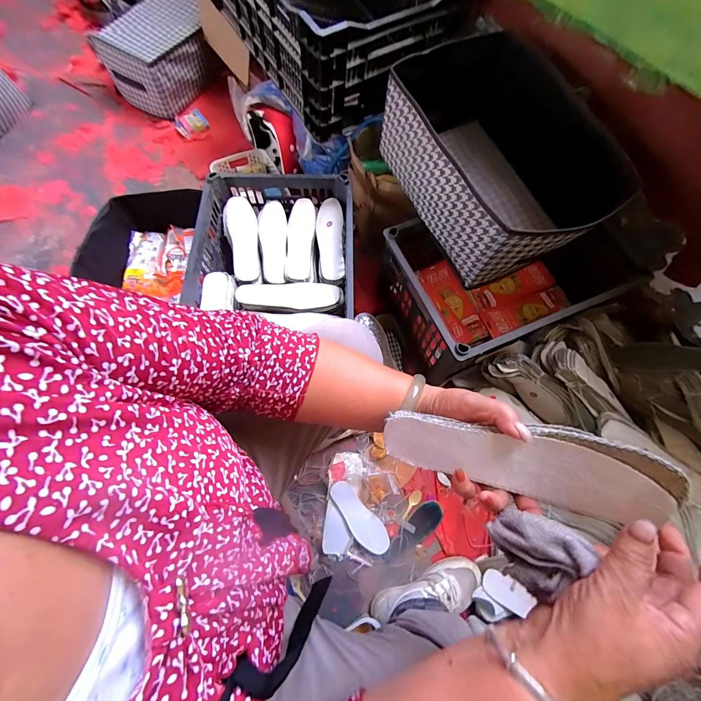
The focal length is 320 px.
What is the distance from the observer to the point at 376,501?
0.758 metres

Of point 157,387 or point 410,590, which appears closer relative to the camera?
point 157,387

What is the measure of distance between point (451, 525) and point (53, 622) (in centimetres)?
77.4

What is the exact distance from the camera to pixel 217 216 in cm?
81.8

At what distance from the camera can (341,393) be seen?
330 mm

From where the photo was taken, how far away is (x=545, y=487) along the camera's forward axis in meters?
0.277

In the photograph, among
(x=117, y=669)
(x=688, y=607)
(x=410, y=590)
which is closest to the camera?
(x=117, y=669)

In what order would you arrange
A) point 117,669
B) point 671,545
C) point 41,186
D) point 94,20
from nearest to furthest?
1. point 117,669
2. point 671,545
3. point 41,186
4. point 94,20

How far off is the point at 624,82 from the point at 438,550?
1.025 metres

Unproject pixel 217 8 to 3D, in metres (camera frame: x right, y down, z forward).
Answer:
(-0.388, -1.000, 0.947)

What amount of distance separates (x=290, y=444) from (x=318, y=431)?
0.041 meters

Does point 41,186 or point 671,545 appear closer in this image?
point 671,545

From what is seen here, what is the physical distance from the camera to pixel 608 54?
0.625 metres

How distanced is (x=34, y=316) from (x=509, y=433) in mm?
322

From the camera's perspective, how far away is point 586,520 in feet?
0.879

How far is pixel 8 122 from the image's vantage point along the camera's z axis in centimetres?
134.7

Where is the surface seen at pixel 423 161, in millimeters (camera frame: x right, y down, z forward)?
(138, -359, 615)

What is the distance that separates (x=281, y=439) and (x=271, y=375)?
139 millimetres

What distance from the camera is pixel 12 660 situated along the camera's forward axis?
12.8 cm

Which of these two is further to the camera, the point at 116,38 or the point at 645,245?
the point at 116,38

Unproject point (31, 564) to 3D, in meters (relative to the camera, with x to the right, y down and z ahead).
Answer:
(-0.141, 0.095, 0.143)

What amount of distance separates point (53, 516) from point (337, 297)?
2.069ft

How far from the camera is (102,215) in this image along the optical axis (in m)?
0.897
